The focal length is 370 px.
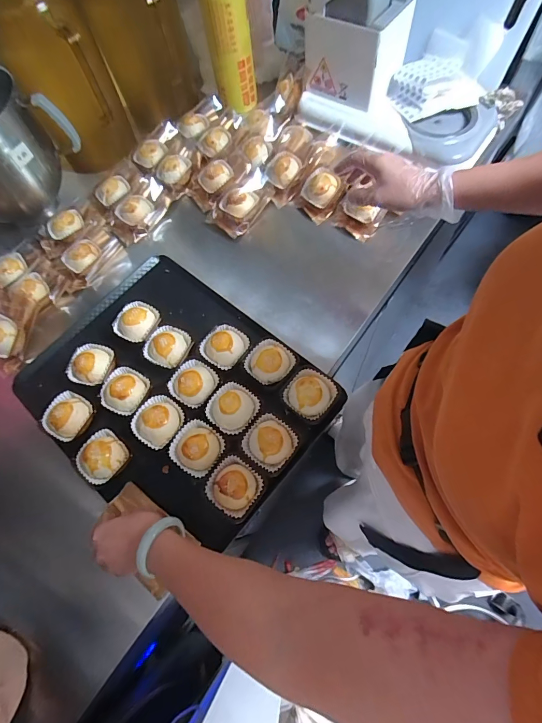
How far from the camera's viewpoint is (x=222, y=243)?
71.4 cm

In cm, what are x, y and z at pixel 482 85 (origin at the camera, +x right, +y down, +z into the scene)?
(43.3, -56.6, 75.1)

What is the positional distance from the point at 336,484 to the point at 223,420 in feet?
2.98

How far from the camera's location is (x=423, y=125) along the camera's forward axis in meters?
0.76

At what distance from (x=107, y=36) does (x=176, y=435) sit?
875mm

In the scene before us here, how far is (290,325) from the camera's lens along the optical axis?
62.7cm

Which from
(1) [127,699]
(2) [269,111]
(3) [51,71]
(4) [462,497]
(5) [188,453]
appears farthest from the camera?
(2) [269,111]

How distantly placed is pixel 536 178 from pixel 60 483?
1.02 meters

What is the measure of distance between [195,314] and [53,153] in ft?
1.52

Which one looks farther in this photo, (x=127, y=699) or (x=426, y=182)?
(x=127, y=699)

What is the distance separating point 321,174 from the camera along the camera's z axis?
0.69m

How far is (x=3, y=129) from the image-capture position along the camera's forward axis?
0.63 m

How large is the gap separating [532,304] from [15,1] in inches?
35.44

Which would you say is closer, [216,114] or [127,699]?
[127,699]

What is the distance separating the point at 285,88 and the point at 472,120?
0.40m

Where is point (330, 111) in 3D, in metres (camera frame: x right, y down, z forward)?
(0.128, -0.539, 0.789)

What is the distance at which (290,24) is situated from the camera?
83.6 cm

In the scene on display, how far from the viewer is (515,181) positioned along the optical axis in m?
0.41

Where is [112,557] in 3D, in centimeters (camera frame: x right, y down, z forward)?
(-18.6, 23.1, 43.1)

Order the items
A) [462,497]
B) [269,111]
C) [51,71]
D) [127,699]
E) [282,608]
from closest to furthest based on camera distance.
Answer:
[462,497] < [282,608] < [127,699] < [51,71] < [269,111]

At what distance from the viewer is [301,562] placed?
1212mm

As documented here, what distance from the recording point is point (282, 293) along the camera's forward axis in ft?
2.17

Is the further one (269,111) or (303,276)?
(269,111)
